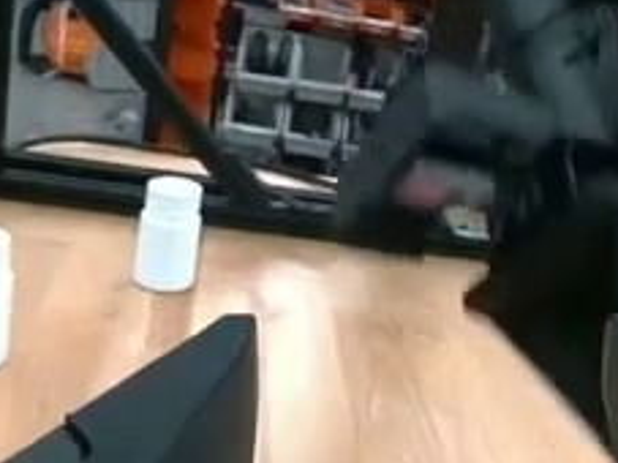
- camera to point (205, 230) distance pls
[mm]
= 728
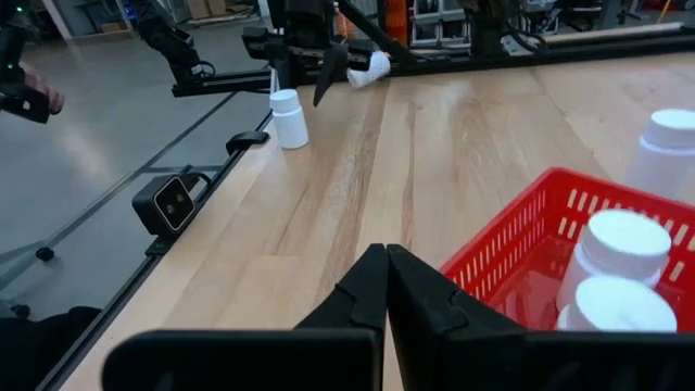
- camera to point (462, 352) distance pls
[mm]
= 50
